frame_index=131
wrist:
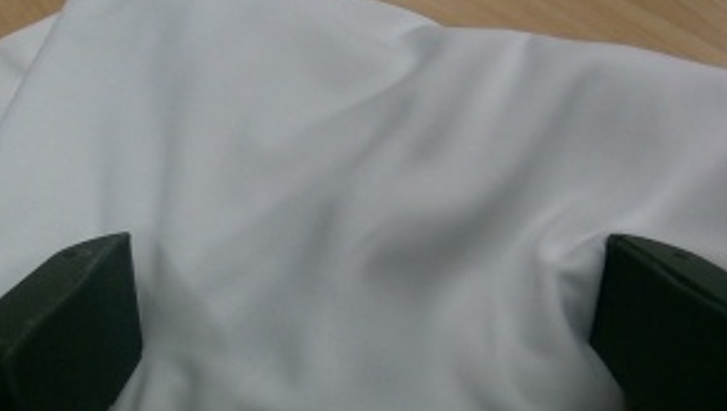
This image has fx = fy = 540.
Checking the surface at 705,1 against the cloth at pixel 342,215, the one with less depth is the cloth at pixel 342,215.
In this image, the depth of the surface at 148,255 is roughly 9 centimetres.
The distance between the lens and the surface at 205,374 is 8 centimetres.
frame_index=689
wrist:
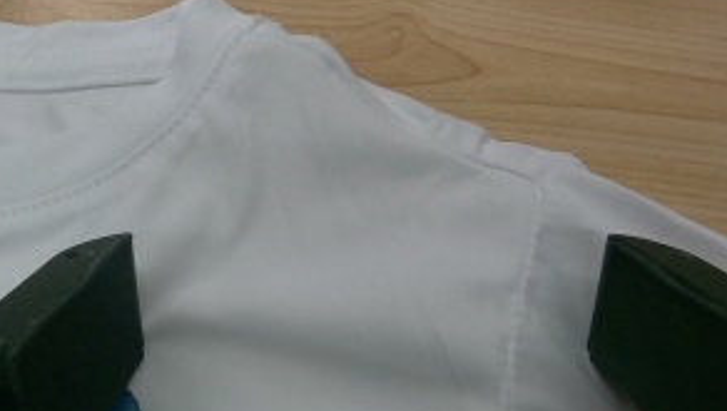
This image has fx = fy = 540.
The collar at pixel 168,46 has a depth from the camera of 13 centimetres.
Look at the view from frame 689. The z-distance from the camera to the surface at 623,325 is 8 centimetres.
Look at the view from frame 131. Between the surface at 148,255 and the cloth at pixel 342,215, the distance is 3 centimetres.
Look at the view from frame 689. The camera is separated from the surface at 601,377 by 9 centimetres.
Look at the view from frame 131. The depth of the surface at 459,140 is 10 centimetres.
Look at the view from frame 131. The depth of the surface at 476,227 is 10 centimetres.
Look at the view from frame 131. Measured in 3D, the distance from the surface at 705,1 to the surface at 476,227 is 13 centimetres.
